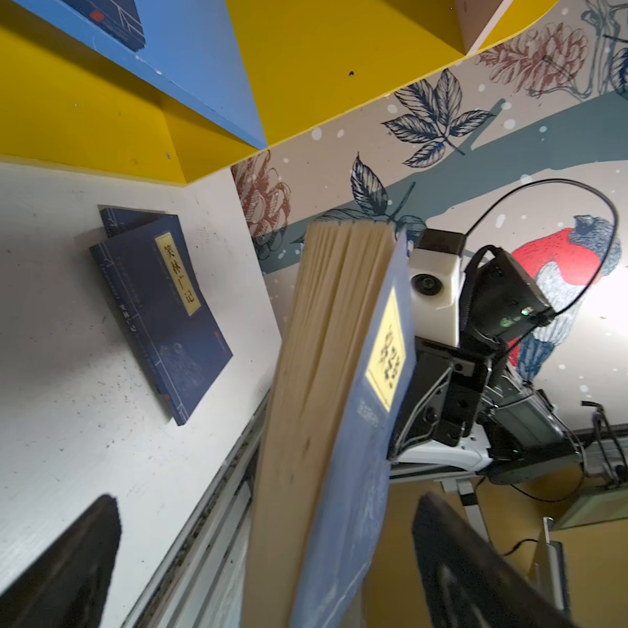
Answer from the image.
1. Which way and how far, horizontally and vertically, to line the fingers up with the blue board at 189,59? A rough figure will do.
left: 0.06 meters, up: 0.13 meters
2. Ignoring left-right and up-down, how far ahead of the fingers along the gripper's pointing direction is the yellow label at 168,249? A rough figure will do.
0.34 meters
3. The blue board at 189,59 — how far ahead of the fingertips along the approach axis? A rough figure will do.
0.28 meters
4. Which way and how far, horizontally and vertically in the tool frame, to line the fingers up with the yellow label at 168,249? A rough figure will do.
left: 0.11 meters, down: 0.04 meters
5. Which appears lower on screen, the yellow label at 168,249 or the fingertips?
the fingertips
